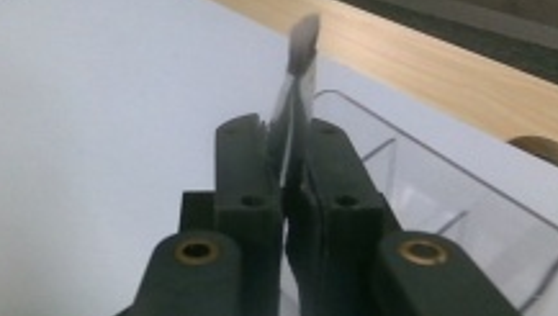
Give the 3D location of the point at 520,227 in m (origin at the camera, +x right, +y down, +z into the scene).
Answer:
(0.093, 0.027, 0.228)

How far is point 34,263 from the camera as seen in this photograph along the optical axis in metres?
0.342

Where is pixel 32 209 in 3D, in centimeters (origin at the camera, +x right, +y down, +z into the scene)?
(-17.1, 3.6, 37.4)

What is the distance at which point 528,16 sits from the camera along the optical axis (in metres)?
1.622

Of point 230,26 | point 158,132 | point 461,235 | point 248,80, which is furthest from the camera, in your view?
point 230,26

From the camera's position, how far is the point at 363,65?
1.620ft

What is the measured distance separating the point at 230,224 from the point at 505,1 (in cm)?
180.3

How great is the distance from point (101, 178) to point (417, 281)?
35.1 centimetres

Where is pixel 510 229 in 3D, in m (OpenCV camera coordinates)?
(0.091, 0.028, 0.234)

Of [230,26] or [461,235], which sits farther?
[230,26]

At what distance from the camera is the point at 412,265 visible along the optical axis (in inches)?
2.80

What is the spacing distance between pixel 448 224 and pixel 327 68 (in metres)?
0.237

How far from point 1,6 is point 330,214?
616 millimetres

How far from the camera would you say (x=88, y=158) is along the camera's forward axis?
0.405 m

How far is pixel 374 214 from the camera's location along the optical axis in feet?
0.260

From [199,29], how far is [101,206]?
212 mm

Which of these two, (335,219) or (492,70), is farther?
(492,70)

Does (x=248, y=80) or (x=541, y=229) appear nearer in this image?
(x=541, y=229)

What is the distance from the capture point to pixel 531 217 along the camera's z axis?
0.221 m

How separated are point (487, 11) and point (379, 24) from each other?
4.172 ft

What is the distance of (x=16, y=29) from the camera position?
54.2 cm

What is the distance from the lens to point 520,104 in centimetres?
44.4

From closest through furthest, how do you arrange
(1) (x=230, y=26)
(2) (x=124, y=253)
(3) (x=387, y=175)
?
(3) (x=387, y=175)
(2) (x=124, y=253)
(1) (x=230, y=26)
